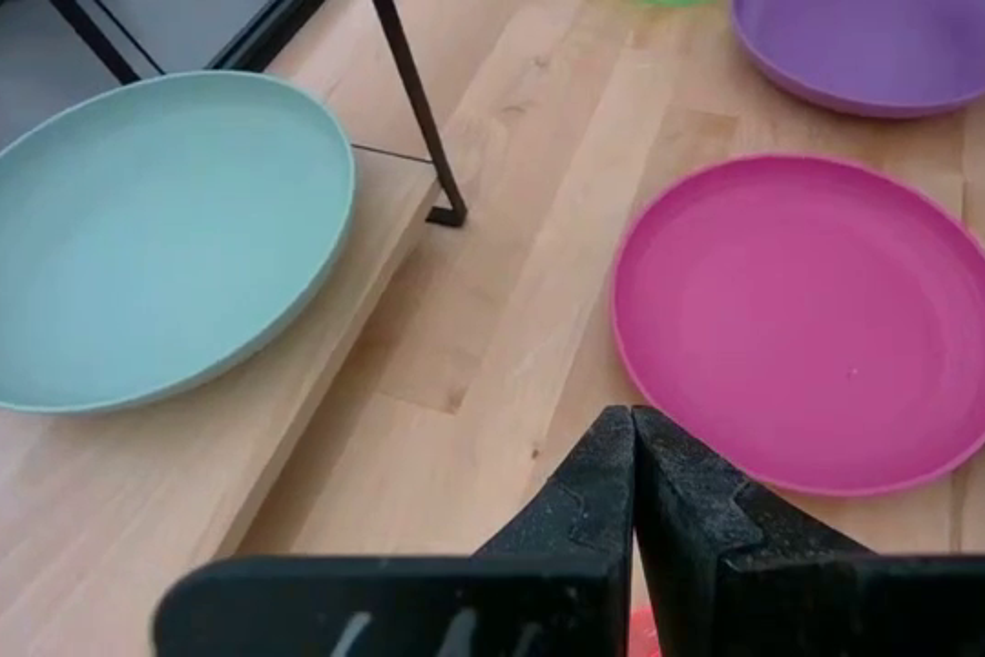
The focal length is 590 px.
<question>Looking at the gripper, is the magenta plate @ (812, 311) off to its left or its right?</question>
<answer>right</answer>
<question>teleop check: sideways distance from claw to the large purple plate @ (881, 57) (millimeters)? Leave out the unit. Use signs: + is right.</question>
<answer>204</answer>
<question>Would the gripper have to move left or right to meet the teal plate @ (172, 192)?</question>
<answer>left</answer>
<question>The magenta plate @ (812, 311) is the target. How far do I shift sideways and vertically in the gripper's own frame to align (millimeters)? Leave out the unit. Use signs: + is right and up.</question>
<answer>[113, -39]</answer>
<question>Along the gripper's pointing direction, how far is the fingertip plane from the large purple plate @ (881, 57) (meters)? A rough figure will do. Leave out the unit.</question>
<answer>0.36</answer>
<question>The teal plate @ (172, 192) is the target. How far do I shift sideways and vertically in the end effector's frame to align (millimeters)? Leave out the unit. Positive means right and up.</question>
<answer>[-221, 21]</answer>
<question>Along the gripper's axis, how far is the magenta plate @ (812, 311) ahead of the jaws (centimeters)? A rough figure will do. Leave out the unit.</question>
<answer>20</answer>
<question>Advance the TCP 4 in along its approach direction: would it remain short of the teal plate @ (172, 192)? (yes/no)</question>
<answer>yes</answer>
